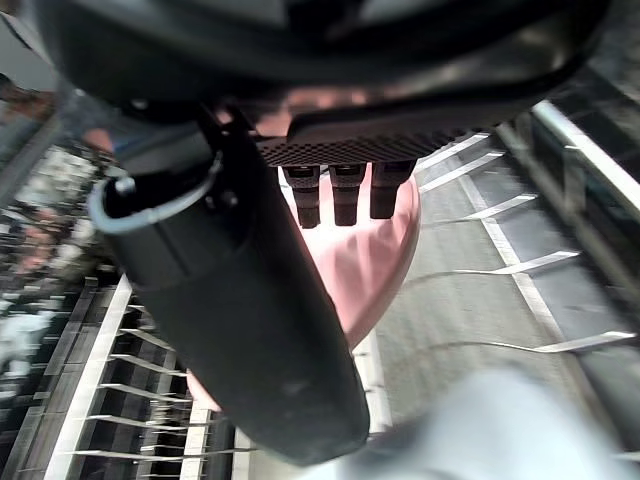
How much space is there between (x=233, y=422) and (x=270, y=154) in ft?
0.217

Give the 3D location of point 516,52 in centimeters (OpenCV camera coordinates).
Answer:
(2.8, -2.8, 4.4)

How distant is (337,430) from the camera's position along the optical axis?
8.5cm

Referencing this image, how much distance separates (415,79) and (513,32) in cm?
1.4

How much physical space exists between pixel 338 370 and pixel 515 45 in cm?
7.4

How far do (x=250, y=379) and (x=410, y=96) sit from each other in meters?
0.064

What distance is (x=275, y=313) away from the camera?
0.061m

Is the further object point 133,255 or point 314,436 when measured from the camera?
point 314,436

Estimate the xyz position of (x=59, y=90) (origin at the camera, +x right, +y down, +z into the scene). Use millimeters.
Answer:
(-39, -23, 45)

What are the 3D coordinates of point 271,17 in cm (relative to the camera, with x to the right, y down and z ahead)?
(-0.7, -2.9, 3.8)

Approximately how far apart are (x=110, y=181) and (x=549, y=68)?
7.3 centimetres

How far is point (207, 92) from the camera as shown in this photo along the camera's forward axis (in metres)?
0.045

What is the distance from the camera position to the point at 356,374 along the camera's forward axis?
8.9 cm

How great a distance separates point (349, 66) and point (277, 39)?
0.010 metres

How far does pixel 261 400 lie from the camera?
72 mm

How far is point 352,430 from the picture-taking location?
0.290 feet

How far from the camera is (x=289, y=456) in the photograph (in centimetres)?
8.5

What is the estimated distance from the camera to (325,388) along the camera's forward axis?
0.252ft

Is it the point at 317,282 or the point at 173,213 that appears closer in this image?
the point at 173,213

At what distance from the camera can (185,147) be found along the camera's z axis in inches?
1.89

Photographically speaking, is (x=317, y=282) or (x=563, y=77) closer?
(x=563, y=77)
